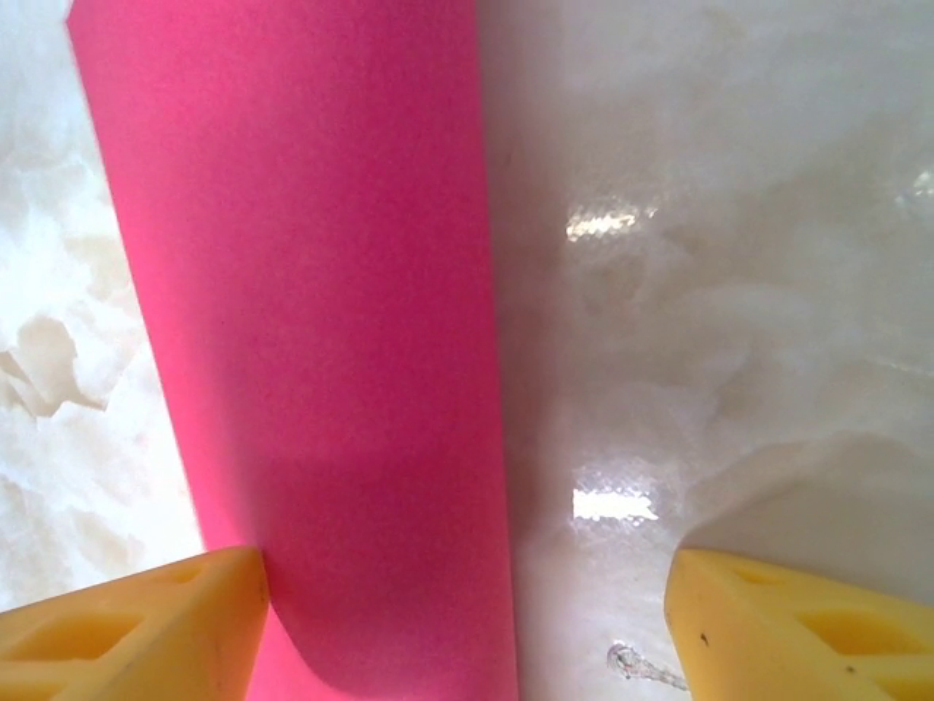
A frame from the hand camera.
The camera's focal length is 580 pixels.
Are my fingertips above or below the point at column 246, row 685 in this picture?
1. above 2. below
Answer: 1.
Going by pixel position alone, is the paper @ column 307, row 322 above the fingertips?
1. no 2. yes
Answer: 2.
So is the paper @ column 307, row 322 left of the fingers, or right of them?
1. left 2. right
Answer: 1.
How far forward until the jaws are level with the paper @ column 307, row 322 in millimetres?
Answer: 9 mm
